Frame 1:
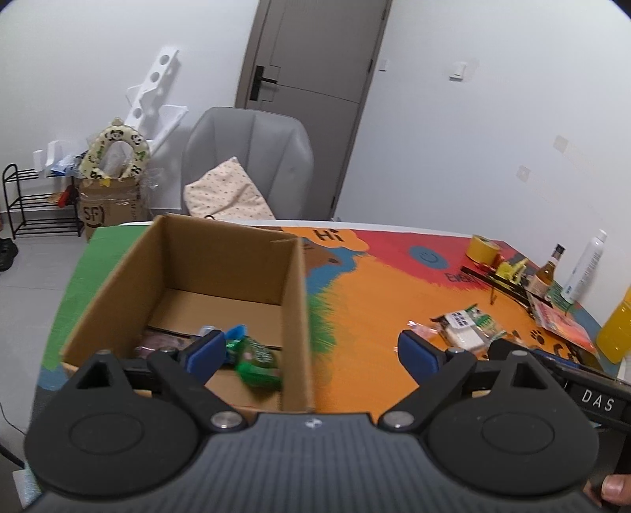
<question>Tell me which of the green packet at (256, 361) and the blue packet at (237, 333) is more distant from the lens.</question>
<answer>blue packet</answer>
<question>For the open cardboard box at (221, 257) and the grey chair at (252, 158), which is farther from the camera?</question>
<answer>grey chair</answer>
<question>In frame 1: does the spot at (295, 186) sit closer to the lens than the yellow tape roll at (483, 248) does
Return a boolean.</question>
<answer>False</answer>
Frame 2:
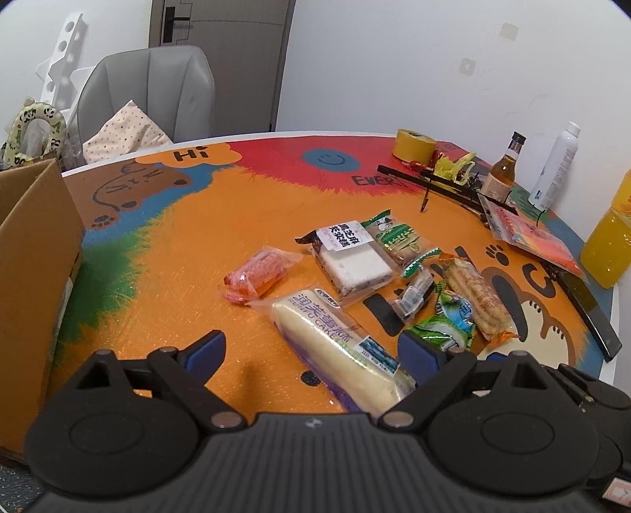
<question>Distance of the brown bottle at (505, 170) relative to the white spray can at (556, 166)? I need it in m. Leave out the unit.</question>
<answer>0.219</answer>
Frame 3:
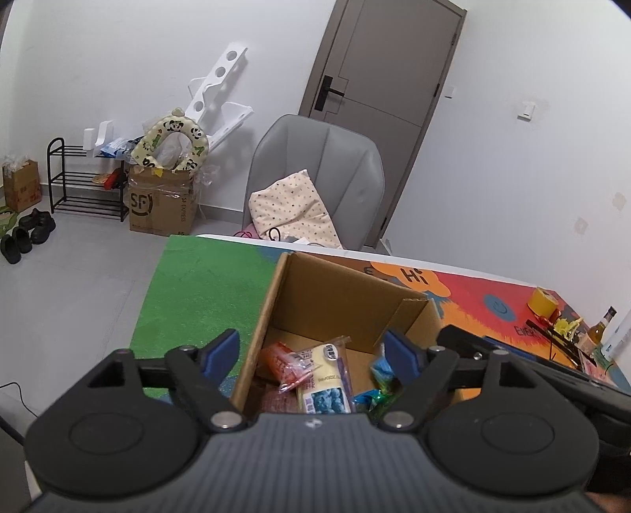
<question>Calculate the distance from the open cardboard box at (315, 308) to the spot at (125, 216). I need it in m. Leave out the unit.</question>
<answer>1.851</answer>
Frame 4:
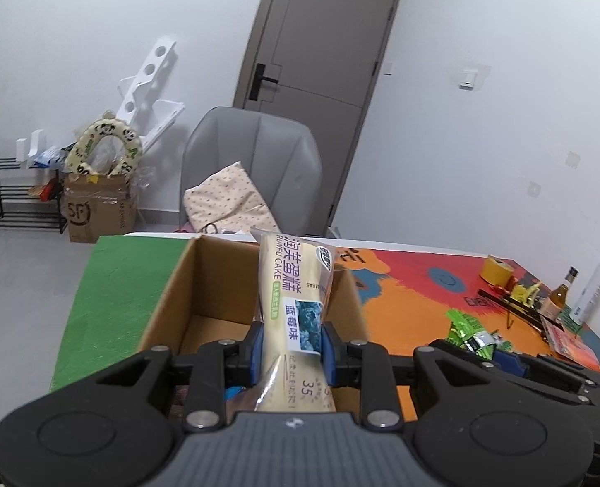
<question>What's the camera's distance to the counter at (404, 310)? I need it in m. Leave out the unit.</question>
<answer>0.455</answer>
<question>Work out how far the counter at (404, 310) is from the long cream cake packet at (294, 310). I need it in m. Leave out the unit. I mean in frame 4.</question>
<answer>0.362</answer>
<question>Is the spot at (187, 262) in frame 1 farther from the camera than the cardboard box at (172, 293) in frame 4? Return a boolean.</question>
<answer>True</answer>
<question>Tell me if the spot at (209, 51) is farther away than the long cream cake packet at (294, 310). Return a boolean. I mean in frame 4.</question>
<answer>True</answer>
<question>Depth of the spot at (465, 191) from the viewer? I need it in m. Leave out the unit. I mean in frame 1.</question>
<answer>1.140</answer>
